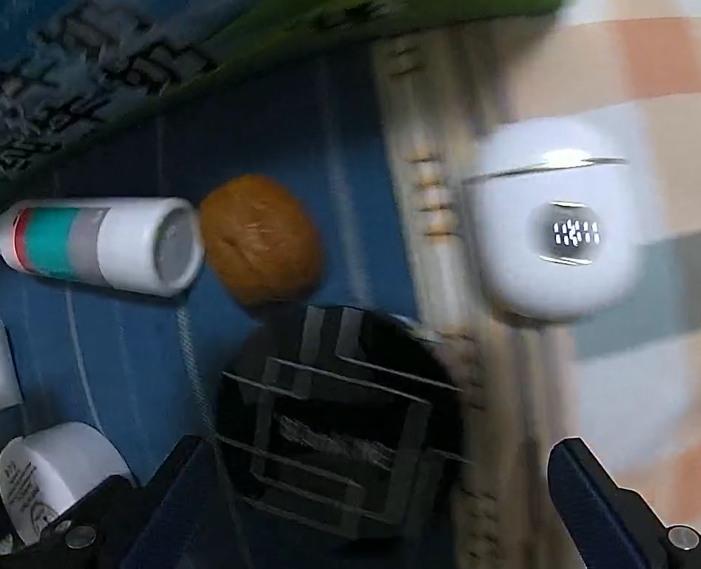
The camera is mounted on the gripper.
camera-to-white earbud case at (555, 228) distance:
10.6 cm
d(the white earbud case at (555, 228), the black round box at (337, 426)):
7.6 cm
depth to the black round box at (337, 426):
11.4 cm
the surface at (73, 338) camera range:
16.7 cm
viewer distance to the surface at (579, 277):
10.5 cm
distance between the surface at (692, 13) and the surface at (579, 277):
10.9 cm
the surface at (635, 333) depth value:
11.4 cm
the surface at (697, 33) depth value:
10.1 cm
